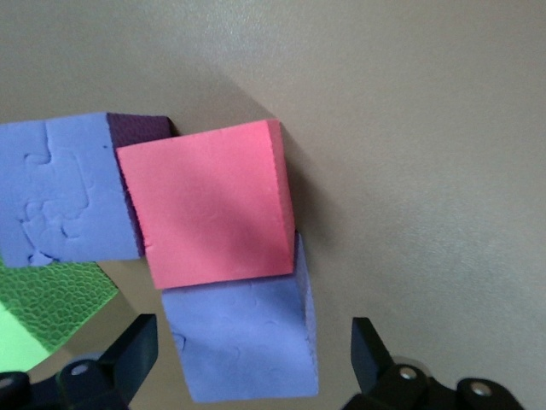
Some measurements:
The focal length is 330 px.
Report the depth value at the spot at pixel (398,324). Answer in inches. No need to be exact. 8 in
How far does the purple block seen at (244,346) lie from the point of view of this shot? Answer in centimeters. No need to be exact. 14 cm
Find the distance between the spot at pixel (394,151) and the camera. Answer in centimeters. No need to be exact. 17 cm
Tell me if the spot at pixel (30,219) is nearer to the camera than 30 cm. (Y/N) Y
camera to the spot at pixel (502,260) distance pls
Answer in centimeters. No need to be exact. 18 cm
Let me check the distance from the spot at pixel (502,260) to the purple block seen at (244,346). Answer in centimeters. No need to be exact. 15 cm
